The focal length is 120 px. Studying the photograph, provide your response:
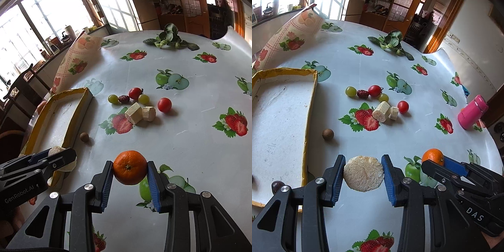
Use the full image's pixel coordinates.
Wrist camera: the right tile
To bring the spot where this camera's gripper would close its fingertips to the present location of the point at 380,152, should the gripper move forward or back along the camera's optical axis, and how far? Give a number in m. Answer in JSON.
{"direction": "forward", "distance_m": 0.098}

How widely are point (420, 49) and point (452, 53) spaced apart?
83.9 cm

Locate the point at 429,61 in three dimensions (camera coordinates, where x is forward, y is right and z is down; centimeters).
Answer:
(54.3, 29.1, -35.0)

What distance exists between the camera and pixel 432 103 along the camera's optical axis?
0.370m

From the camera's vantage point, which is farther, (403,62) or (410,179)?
(403,62)

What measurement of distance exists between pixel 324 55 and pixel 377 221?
0.430m

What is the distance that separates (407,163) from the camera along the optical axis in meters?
0.229

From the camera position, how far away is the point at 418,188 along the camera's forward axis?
0.231 ft

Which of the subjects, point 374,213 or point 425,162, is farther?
point 374,213

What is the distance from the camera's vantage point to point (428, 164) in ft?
0.440

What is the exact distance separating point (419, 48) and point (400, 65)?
2.539 meters

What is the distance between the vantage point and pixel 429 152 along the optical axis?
0.147m

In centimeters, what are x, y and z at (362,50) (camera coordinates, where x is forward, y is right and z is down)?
(35.0, -4.7, -26.0)

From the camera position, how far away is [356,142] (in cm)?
22.3

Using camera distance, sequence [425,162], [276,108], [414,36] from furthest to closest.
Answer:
[414,36], [276,108], [425,162]

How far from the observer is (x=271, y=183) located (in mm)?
122

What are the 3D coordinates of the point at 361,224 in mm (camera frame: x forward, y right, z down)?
(144, -20, 160)

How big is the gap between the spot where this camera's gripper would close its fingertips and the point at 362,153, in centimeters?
8.8

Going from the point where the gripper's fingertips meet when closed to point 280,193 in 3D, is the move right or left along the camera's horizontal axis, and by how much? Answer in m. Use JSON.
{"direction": "left", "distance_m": 0.044}

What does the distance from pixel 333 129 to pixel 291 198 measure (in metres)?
0.176

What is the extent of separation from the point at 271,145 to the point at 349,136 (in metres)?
0.158

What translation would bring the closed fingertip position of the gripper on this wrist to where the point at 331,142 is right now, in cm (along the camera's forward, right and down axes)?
(7.6, -6.8, -0.6)

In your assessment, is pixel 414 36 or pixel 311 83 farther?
pixel 414 36

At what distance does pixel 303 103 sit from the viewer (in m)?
0.219

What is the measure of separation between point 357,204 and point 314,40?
1.601 ft

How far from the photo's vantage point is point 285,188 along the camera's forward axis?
0.055 metres

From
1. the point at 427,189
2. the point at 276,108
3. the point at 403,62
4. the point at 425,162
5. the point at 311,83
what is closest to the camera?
the point at 427,189
